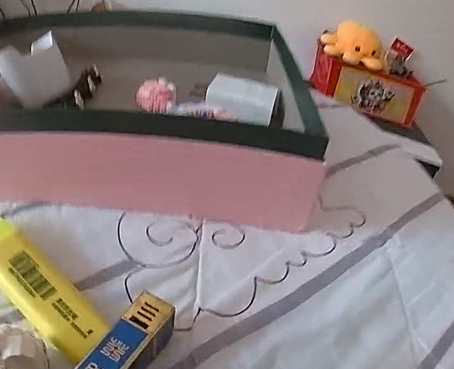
Q: which is nearer, the spot at pixel (17, 136) or the yellow marker located at (35, 283)
Use a full sentence.
A: When the spot at pixel (17, 136) and the yellow marker located at (35, 283) are compared by distance to the camera, the closer is the yellow marker located at (35, 283).
Q: The table located at (372, 302) vs the spot at pixel (131, 95), which is nearer the lens? Use a full sentence.
A: Comparing how far the table located at (372, 302) and the spot at pixel (131, 95) are from the camera, the nearer is the table located at (372, 302).
Q: Is the pink box located at (91, 170) less than 400 millimetres from the camera?
A: yes
Q: Tell me which of the spot at pixel (359, 293) and the spot at pixel (398, 110) is more distant from the lens. Use a full sentence.
A: Checking the spot at pixel (359, 293) against the spot at pixel (398, 110), the farther from the camera turns out to be the spot at pixel (398, 110).
Q: From where the camera is, is the spot at pixel (146, 52) the more distant one compared to the spot at pixel (445, 345)?
A: yes
Q: Tell me how far into the scene the spot at pixel (0, 349) sits, measured from the camera. A rough figure will do. Use a full sentence.
A: The distance from the camera to the spot at pixel (0, 349) is 102 millimetres.
